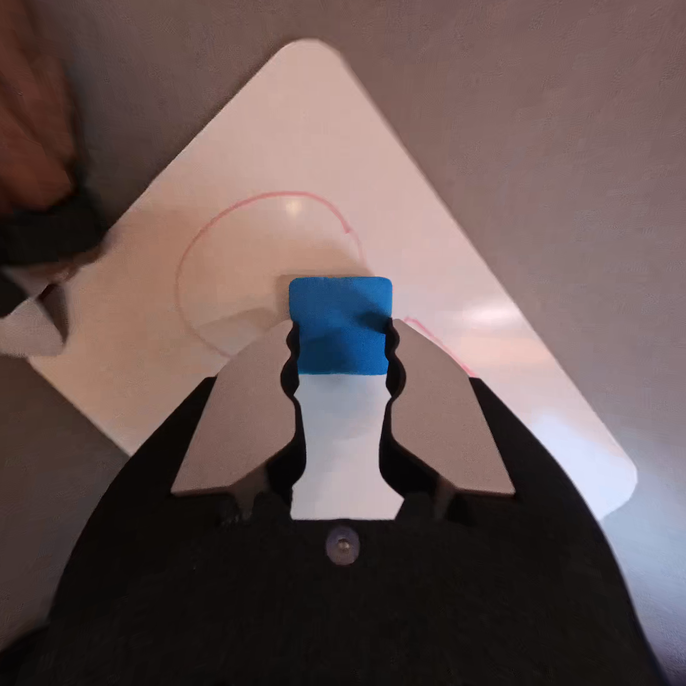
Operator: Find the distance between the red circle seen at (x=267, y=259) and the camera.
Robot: 159mm
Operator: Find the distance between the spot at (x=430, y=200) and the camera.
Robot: 152mm
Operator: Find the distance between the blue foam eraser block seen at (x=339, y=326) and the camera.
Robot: 140mm
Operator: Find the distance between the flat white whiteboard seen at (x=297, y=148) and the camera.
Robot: 148mm
